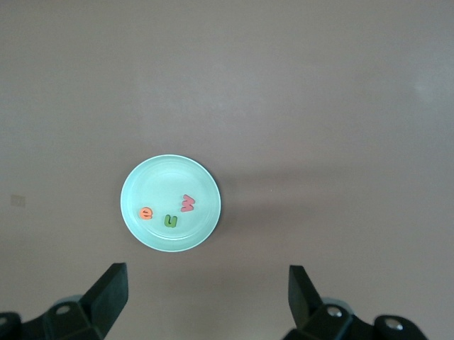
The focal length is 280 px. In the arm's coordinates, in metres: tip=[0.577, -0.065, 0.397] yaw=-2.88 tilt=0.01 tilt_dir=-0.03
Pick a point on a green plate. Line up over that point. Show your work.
Green plate: pixel (137, 185)
Going straight down, the gripper lands at: (223, 178)
Gap right in the picture ≈ -0.172 m
Gap up in the picture ≈ -0.014 m
Picture right, in the arm's axes = (cos(yaw), sin(yaw)) = (cos(-2.88), sin(-2.88)) = (-0.966, -0.259)
Picture up, in the arm's axes = (-sin(yaw), cos(yaw)) = (0.259, -0.966)
Move = gap right × picture right + gap up × picture up = -0.172 × (-0.966, -0.259) + (-0.014) × (0.259, -0.966) = (0.163, 0.058) m
Target = tip + move = (0.577, -0.065) + (0.163, 0.058) = (0.740, -0.007) m
Distance to move = √(0.163² + 0.058²) = 0.173 m
Lined up before the move (within 0.02 m)? 0.173 ≥ 0.02, so no
